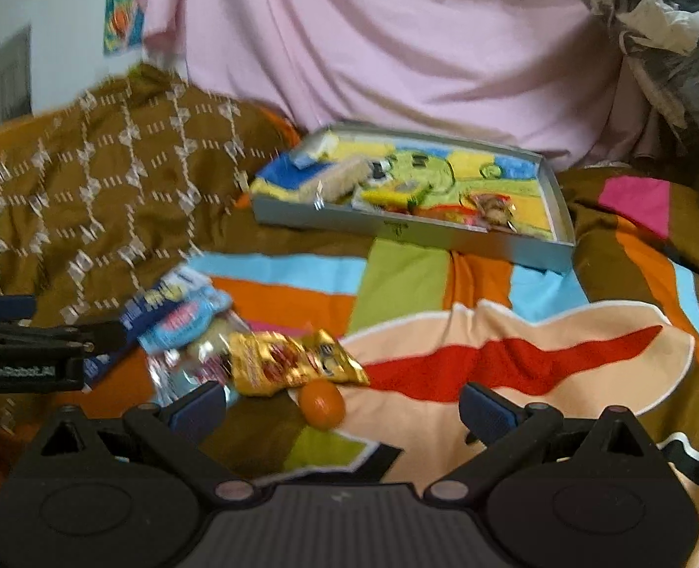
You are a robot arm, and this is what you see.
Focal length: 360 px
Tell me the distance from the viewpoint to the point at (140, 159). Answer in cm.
39.6cm.

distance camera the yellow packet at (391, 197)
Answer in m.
0.363m.

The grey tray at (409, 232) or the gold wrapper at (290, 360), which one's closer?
The gold wrapper.

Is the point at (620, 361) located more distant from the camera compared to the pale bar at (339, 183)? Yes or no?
No.

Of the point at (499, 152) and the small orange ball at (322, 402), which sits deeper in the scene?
The point at (499, 152).

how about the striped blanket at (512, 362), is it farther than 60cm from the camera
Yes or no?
No.

